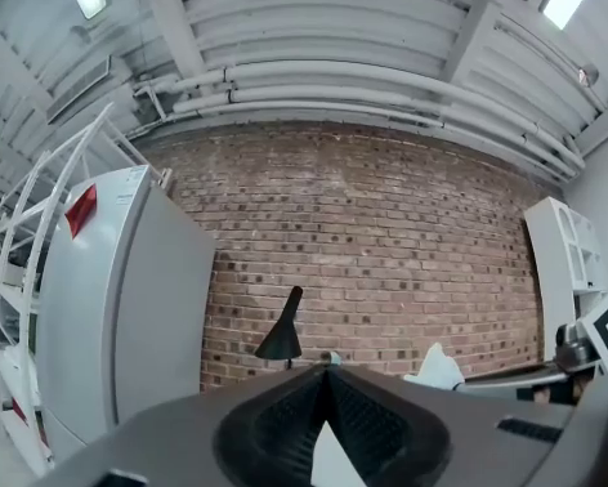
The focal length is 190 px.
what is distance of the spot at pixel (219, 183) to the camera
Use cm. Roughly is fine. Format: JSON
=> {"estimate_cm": 120}
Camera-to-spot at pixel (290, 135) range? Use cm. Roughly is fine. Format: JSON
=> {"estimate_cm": 132}
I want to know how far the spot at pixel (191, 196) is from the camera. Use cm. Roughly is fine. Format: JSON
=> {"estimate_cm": 119}
